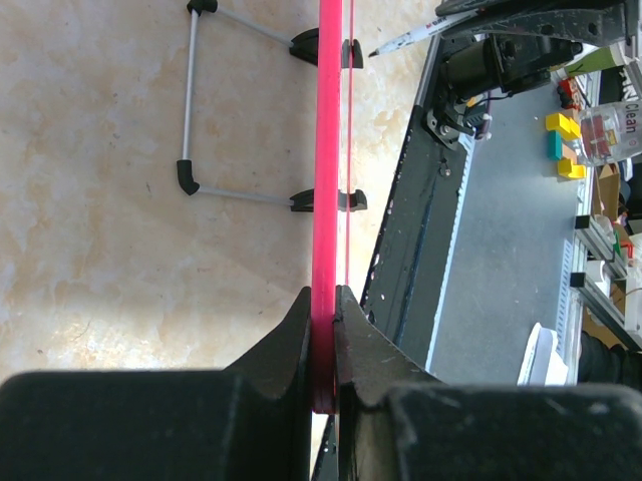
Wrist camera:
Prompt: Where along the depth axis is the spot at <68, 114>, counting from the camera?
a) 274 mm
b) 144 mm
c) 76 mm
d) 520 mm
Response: a

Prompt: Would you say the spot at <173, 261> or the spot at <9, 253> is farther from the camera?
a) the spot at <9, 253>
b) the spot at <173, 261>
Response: b

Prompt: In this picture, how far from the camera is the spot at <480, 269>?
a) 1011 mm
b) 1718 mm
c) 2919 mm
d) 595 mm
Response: d

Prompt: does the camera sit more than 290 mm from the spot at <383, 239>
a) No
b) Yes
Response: b

